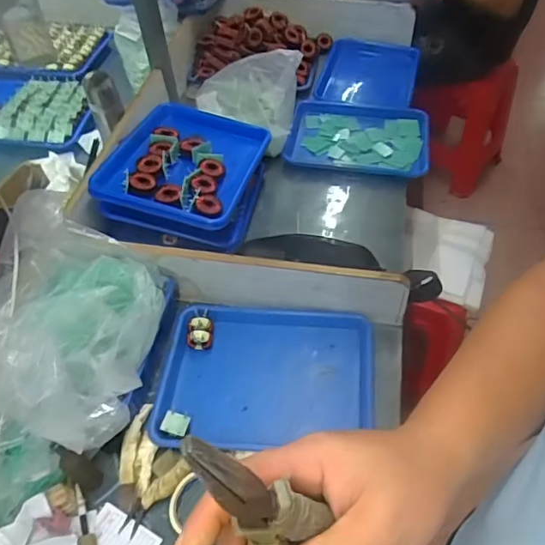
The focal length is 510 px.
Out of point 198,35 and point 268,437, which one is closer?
point 268,437

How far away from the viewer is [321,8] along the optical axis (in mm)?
1506

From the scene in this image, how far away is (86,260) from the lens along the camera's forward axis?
0.849 m

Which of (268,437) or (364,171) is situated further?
(364,171)

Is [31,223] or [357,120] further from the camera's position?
[357,120]

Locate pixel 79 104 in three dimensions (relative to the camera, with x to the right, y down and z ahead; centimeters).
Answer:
(-46.4, -40.9, 128.7)

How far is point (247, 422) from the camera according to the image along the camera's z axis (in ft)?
2.565

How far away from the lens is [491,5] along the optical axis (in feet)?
5.224

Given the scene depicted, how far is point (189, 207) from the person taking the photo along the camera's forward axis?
901 millimetres

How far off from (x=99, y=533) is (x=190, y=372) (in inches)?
9.83

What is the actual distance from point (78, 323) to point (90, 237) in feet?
0.501

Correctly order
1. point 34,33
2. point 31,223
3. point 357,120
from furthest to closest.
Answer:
point 357,120
point 34,33
point 31,223

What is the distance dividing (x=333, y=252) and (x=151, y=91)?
62.5 cm

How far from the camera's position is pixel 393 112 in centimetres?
130.4

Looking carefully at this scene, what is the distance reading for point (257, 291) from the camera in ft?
2.914

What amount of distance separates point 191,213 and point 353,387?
40.7 cm

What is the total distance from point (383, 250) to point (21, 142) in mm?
844

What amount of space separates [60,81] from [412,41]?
1.059 metres

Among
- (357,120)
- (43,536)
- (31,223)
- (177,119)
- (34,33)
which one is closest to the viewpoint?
(43,536)

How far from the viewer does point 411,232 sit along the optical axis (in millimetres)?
1404

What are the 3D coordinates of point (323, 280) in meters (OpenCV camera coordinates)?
(0.085, 0.013, 0.832)

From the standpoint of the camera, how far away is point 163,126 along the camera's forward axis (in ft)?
3.509

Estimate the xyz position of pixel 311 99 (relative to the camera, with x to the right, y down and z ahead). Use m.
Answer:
(0.105, -0.458, 1.337)
